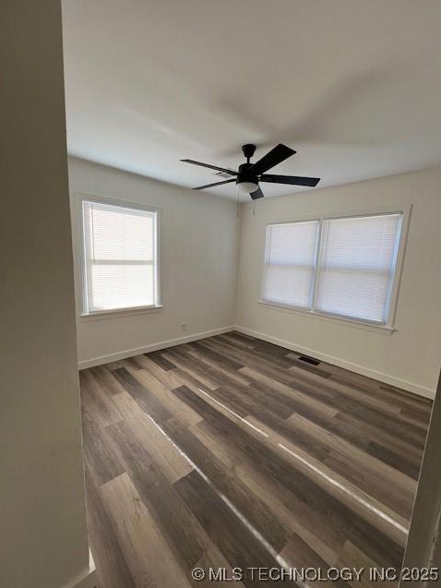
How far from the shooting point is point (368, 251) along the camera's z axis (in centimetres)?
313

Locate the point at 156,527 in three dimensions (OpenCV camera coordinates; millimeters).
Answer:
(-359, 1304, 1340)

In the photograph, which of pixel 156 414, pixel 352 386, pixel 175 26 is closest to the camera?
pixel 175 26

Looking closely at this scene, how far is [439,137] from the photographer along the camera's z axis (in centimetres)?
198

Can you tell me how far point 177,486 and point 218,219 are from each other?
374 centimetres

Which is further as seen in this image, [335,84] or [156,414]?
[156,414]

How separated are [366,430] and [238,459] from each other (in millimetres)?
1246

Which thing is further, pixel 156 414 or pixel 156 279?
pixel 156 279

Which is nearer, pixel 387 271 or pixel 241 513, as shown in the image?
pixel 241 513

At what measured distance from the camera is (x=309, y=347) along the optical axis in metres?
3.78

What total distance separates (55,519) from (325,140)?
2.99m

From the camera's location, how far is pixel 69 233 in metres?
0.88

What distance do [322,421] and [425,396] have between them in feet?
4.86

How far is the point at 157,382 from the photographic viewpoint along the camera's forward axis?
284 centimetres

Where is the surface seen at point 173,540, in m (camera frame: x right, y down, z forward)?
(-0.25, 1.32, 1.28)

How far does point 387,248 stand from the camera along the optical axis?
2.98 metres

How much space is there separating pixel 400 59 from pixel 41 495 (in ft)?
8.55

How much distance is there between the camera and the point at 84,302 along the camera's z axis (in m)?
3.02

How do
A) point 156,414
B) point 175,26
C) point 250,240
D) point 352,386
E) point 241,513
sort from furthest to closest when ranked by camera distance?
point 250,240 → point 352,386 → point 156,414 → point 241,513 → point 175,26

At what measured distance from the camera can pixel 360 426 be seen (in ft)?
7.30

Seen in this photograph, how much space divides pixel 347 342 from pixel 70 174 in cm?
410

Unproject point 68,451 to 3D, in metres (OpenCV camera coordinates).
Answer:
(-0.61, 0.63, 0.96)

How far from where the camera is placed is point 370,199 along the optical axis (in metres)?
3.06
